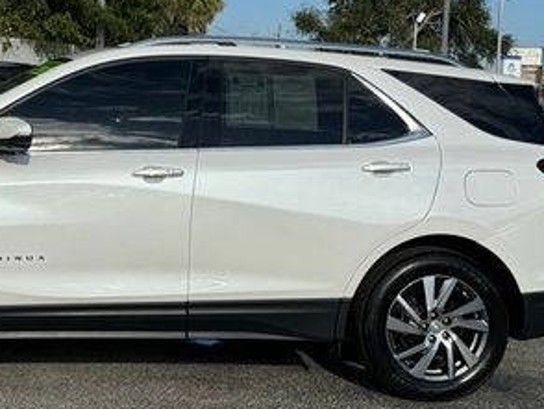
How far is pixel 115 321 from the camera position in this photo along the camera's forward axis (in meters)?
4.89

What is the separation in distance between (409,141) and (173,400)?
1803mm

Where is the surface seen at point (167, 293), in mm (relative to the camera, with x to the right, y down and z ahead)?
(-515, 435, 4905)

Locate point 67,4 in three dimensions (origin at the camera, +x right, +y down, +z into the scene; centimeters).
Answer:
(-500, -491, 2379)

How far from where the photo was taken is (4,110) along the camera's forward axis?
15.9 feet

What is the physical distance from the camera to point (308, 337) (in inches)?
203

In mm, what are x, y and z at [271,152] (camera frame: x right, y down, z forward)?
(-6, -265, 5088)

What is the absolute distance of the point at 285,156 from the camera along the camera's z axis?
5.08 meters

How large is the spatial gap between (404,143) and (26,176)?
1947 millimetres

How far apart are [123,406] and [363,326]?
128cm

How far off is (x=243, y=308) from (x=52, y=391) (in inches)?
42.5

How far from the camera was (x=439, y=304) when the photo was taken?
528 cm

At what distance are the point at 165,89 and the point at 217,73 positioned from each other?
29 cm

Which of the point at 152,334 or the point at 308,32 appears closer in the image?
the point at 152,334

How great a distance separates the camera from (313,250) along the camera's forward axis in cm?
505

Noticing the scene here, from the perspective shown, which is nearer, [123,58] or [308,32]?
[123,58]

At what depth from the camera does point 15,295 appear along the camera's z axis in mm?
4750

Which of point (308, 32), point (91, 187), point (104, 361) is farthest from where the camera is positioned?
point (308, 32)

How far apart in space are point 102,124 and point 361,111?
1367mm

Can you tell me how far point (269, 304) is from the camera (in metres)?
5.04

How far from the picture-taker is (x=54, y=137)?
4.89 metres

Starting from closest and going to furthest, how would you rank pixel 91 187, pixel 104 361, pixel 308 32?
pixel 91 187 → pixel 104 361 → pixel 308 32

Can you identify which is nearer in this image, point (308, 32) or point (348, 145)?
point (348, 145)
